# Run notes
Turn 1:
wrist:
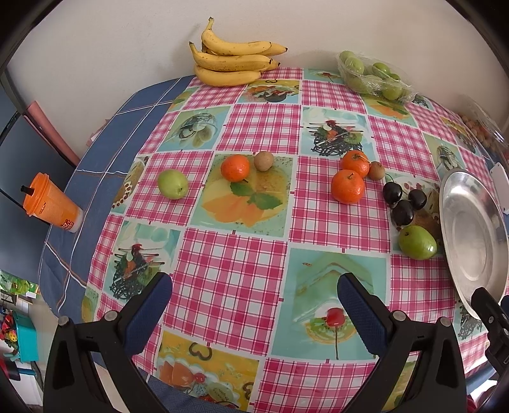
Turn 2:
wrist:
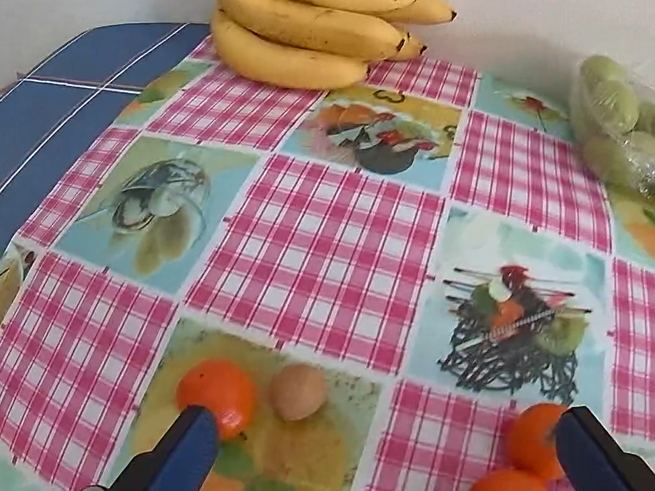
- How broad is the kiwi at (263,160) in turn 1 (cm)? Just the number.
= 2.6
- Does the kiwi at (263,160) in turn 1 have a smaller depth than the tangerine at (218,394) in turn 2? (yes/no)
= No
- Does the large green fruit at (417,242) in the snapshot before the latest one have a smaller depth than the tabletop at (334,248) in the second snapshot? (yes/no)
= Yes
